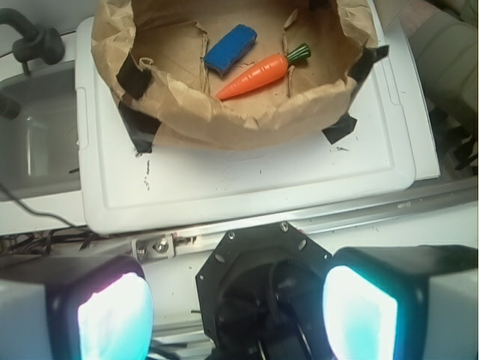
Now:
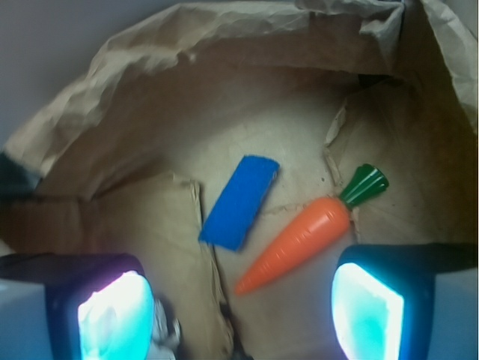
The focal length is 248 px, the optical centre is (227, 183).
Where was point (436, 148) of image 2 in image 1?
[339, 46]
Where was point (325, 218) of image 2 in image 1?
[276, 62]
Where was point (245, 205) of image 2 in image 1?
[234, 47]
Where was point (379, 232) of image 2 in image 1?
[301, 84]
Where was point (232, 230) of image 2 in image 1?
[223, 58]
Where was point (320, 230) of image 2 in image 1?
[271, 68]
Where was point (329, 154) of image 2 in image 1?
[284, 34]
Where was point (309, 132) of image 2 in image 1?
[277, 27]
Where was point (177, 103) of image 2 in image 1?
out of view
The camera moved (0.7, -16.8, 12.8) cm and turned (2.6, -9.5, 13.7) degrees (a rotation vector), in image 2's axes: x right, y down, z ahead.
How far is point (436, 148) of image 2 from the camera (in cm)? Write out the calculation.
Match in image 1: (339, 46)
Lens distortion: too large to triangulate
Depth by eye ≈ 15.1 cm
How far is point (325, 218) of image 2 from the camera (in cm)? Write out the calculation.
Match in image 1: (276, 62)
Lens distortion: small
With the camera's turn undone = (276, 62) rotated by (-2.6, 9.5, -13.7) degrees = (289, 58)
Disparity in y = 58 − 218 = -160 px
Pixels from centre = 58 − 183 = -125 px
Depth = (focal length × move down − pixels from centre × move ahead) / disparity = (248 × (-16.8) − (-125) × 12.8) / (-160) = (-4166.4 − (-1600)) / (-160) = -2566.4 / (-160) = 16.0 cm
